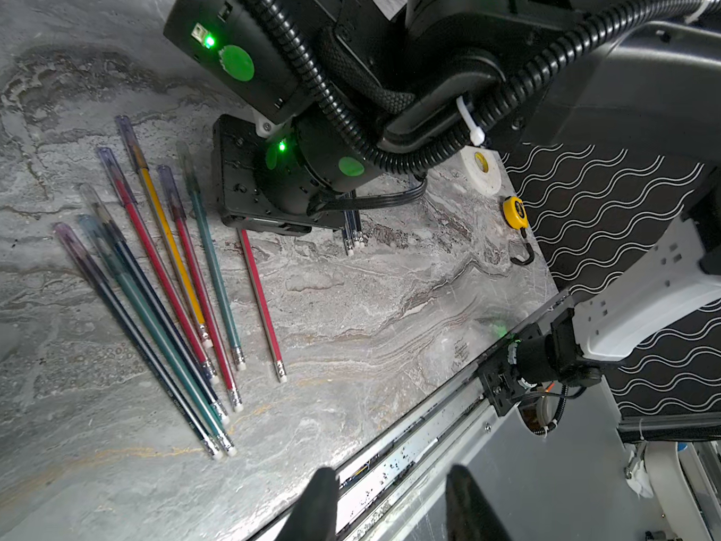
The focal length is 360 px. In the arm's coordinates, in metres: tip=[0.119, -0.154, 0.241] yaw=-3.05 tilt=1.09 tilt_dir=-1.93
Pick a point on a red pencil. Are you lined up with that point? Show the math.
Red pencil: at (245, 243)
Spot straight below the gripper: (186, 479)
Offset right in the image ≈ 0.006 m
Offset up in the image ≈ 0.183 m
Image right, in the arm's axes = (cos(yaw), sin(yaw)) = (cos(-3.05), sin(-3.05)) = (-0.996, -0.091)
Image up, in the arm's axes = (-sin(yaw), cos(yaw)) = (0.091, -0.996)
Move = offset right · image right + offset up · image up = 0.006 · (-0.996, -0.091) + 0.183 · (0.091, -0.996) = (0.011, -0.183) m
New position = tip + move = (0.119, -0.154) + (0.011, -0.183) = (0.130, -0.337) m
Length of the move = √(0.011² + (-0.183)²) = 0.183 m
Lined up (within 0.02 m)? 0.183 ≥ 0.02, so no
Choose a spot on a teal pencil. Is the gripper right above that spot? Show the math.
Teal pencil: at (181, 148)
Spot straight below the gripper: (186, 479)
Offset right in the image ≈ -0.063 m
Offset up in the image ≈ 0.252 m
Image right, in the arm's axes = (cos(yaw), sin(yaw)) = (cos(-3.05), sin(-3.05)) = (-0.996, -0.091)
Image up, in the arm's axes = (-sin(yaw), cos(yaw)) = (0.091, -0.996)
Move = offset right · image right + offset up · image up = -0.063 · (-0.996, -0.091) + 0.252 · (0.091, -0.996) = (0.086, -0.245) m
New position = tip + move = (0.119, -0.154) + (0.086, -0.245) = (0.205, -0.399) m
Length of the move = √(0.086² + (-0.245)²) = 0.260 m
Lined up (within 0.02 m)? 0.260 ≥ 0.02, so no
